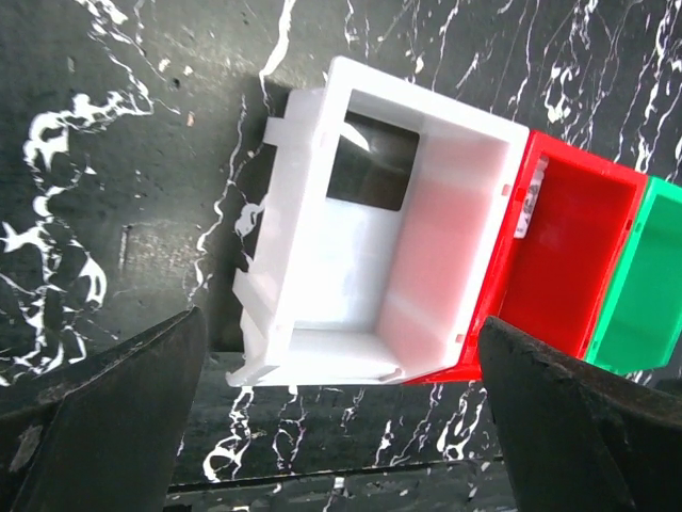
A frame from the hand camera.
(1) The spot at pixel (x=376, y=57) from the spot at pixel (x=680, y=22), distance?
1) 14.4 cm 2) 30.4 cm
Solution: 2)
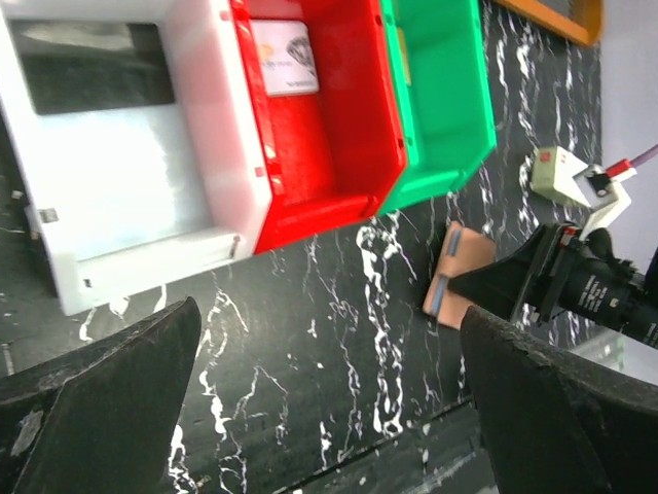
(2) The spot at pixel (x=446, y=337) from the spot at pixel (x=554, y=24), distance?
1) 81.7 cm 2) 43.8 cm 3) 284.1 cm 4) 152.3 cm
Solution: 2)
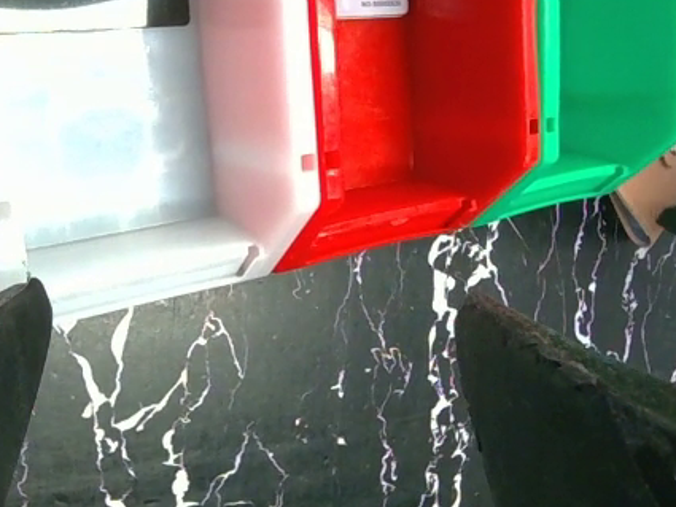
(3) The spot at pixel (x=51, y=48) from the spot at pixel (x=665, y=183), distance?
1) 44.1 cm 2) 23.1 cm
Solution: 1)
